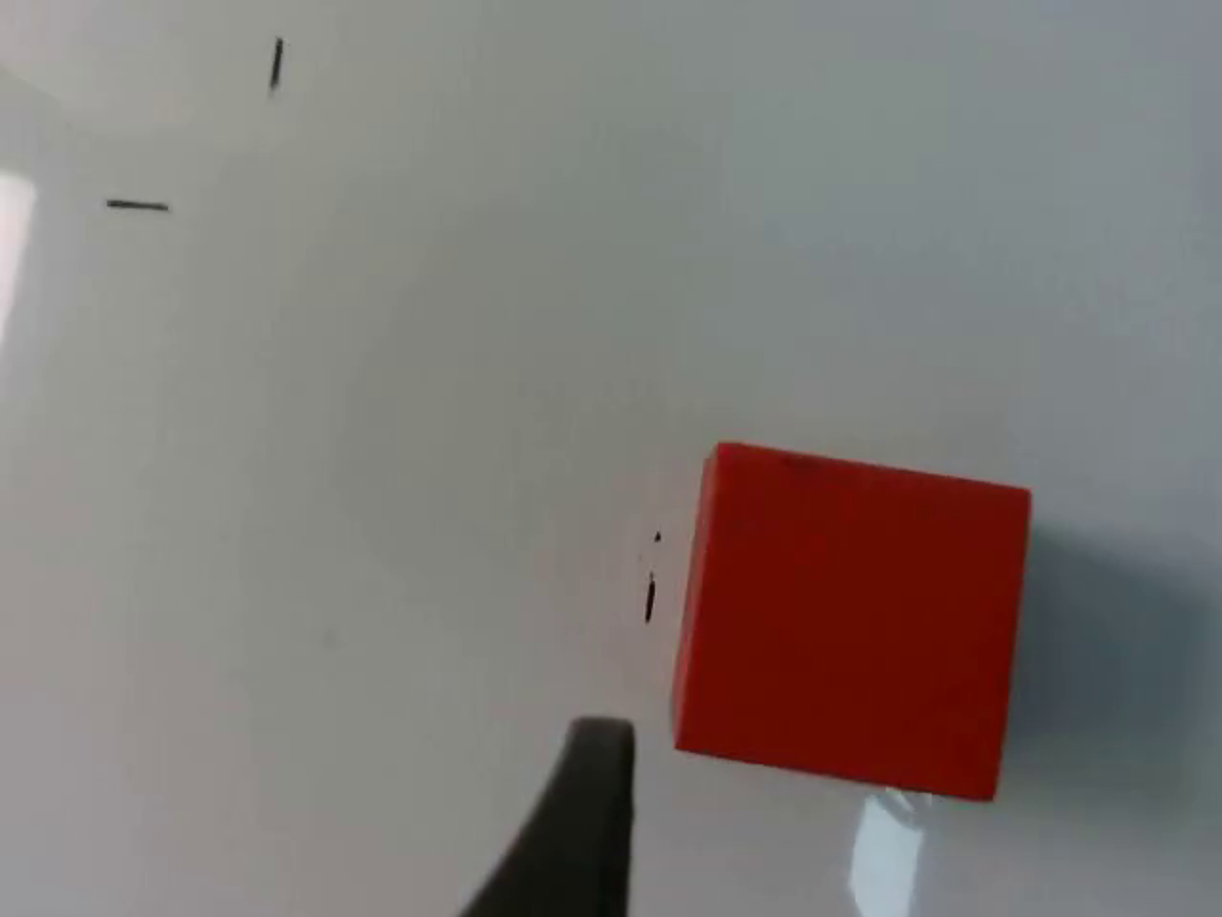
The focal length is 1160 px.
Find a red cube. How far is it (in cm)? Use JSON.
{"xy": [850, 619], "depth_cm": 17.8}
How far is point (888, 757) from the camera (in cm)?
17.7
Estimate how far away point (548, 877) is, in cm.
8.5
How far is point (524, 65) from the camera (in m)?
0.242
